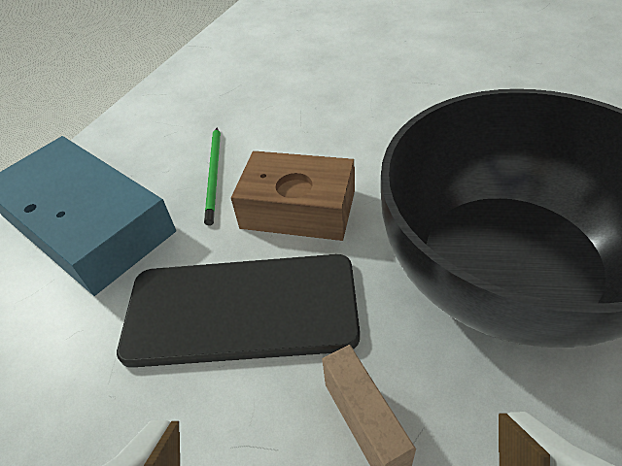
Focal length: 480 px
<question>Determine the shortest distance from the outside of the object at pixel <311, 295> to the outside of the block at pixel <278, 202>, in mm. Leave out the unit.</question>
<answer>18</answer>
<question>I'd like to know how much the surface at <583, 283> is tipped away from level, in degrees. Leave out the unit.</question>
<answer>0</answer>
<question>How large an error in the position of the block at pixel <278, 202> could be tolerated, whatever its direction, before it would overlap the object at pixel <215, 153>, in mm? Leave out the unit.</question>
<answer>20</answer>
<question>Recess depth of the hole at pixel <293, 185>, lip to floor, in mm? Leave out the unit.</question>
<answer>7</answer>
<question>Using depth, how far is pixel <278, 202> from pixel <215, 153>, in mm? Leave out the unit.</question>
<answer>113</answer>
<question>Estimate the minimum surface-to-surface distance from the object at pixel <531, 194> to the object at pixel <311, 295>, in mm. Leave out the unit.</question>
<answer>35</answer>
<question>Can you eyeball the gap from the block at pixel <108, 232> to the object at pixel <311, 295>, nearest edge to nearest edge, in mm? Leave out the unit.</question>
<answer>16</answer>
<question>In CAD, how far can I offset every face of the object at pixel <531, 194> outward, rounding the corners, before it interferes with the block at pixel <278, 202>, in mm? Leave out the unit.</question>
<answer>31</answer>
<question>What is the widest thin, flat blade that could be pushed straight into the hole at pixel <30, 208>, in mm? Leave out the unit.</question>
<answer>9</answer>
